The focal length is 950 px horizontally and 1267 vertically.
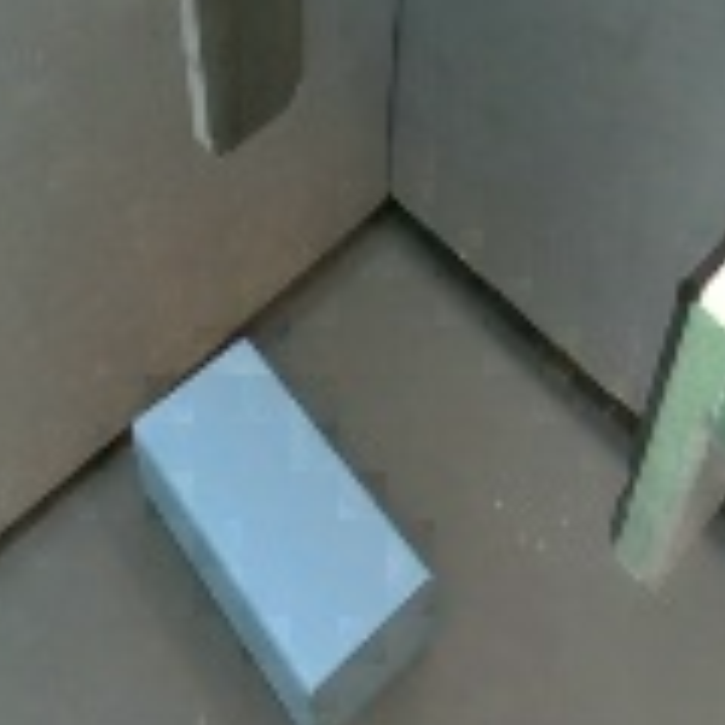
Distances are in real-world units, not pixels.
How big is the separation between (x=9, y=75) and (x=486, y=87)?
184 millimetres

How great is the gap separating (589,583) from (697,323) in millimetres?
226

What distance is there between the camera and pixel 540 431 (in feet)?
1.188

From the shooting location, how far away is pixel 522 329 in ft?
1.277

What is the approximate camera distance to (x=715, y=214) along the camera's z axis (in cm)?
34.6

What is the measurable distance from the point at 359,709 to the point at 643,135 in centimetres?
19.2

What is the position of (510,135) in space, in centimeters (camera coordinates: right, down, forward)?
(6.0, -6.8, 39.0)

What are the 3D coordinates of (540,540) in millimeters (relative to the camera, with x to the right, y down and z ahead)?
(64, 48, 336)

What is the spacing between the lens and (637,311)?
357 mm

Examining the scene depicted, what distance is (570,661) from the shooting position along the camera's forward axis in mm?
311

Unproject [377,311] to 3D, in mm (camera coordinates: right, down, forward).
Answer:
(6, -15, 394)

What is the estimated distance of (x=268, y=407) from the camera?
327 millimetres

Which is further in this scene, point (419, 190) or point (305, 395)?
point (419, 190)

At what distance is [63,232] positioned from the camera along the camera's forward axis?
1.122ft

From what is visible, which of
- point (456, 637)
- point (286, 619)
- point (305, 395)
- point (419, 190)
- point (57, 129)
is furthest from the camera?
point (419, 190)

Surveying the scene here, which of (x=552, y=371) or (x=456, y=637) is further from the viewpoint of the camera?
(x=552, y=371)

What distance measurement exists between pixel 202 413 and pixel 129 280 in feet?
0.183

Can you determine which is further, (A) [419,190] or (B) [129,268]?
(A) [419,190]

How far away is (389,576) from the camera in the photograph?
0.956 feet

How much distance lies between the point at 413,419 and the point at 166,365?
96 millimetres

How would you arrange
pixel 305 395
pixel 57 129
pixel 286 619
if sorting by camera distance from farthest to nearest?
pixel 305 395 → pixel 57 129 → pixel 286 619

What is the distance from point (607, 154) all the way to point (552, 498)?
10.2 centimetres

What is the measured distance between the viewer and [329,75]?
40.0cm
